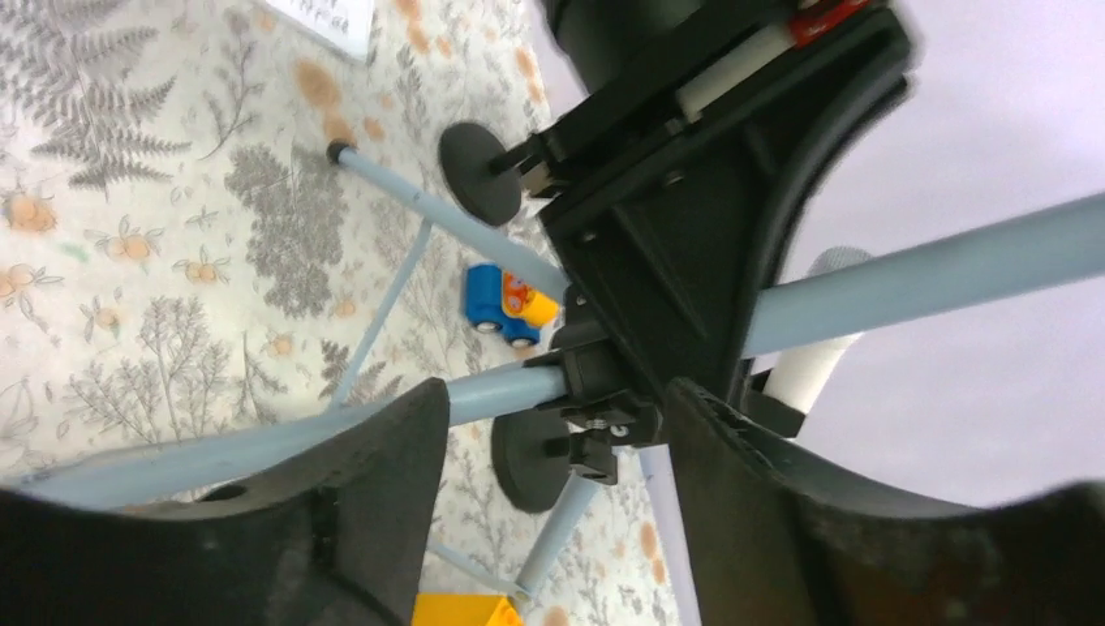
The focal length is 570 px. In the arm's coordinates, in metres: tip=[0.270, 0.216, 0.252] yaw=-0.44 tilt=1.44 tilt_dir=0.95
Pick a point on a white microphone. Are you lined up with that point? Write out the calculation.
White microphone: pixel (799, 374)
Where the gripper would land if it went straight down: (169, 492)
Offset right in the picture ~ 0.259 m
Offset up in the picture ~ 0.084 m
Picture right, in the arm's axes = (cos(yaw), sin(yaw)) = (cos(-0.44), sin(-0.44)) = (0.905, -0.426)
Picture up, in the arm's axes = (-sin(yaw), cos(yaw)) = (0.426, 0.905)
Move = offset right * picture right + offset up * picture up = 0.259 * (0.905, -0.426) + 0.084 * (0.426, 0.905) = (0.270, -0.034) m
New position = tip + move = (0.270, 0.216) + (0.270, -0.034) = (0.540, 0.182) m
Length of the move = sqrt(0.270**2 + (-0.034)**2) = 0.272 m
Lined up (within 0.02 m)? 0.272 >= 0.02, so no
